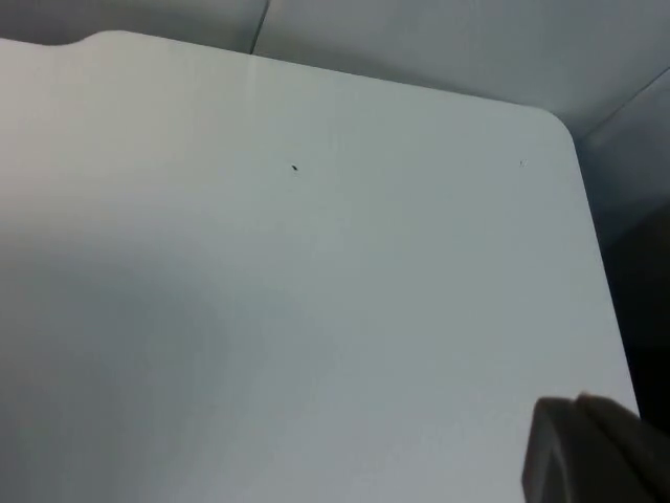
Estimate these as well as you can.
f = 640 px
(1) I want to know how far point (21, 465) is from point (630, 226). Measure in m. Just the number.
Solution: 0.728
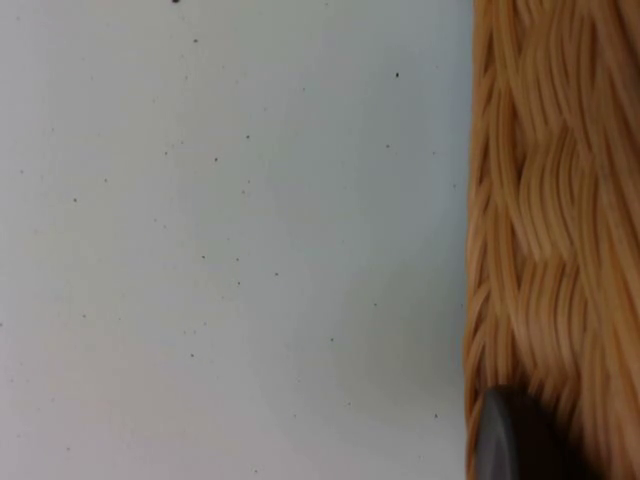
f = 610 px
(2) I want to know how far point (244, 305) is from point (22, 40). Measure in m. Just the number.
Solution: 0.105
